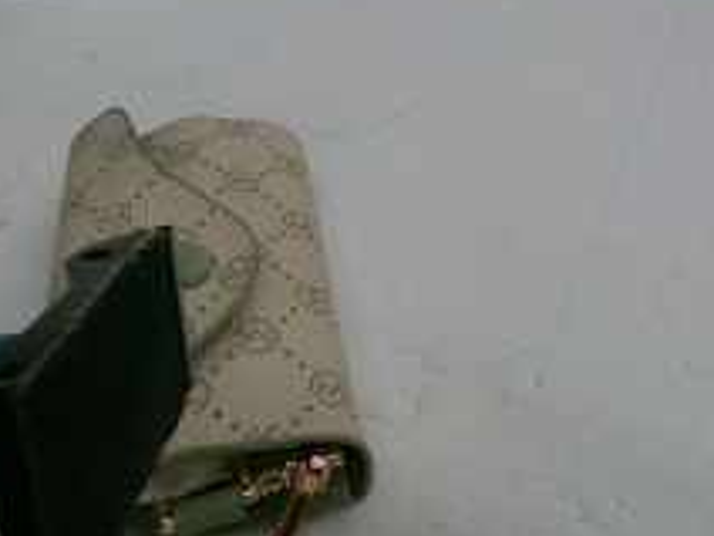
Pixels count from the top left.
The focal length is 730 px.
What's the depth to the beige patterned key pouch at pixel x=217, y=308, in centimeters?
14.4 cm
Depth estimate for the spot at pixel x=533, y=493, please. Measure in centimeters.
15.0 cm
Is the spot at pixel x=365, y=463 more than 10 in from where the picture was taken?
no
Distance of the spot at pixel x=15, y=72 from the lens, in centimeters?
25.7 cm
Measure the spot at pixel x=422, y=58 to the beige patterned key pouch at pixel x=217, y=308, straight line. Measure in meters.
0.160 m
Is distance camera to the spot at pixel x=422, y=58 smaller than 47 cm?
yes
